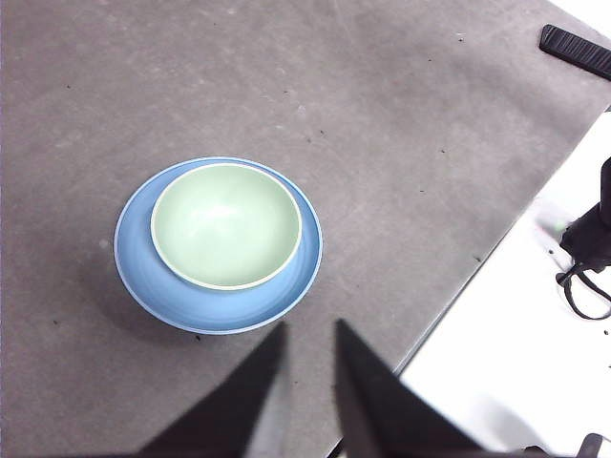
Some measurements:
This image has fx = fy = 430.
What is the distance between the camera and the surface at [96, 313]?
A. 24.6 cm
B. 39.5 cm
B. 39.5 cm
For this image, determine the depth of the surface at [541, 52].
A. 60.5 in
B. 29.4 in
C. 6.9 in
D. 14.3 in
B. 29.4 in
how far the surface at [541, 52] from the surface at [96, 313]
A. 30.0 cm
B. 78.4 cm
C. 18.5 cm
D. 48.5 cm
B. 78.4 cm
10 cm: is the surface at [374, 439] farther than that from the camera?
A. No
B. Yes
A. No
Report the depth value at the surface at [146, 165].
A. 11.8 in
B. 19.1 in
B. 19.1 in
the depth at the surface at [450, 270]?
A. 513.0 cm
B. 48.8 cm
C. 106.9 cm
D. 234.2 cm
B. 48.8 cm
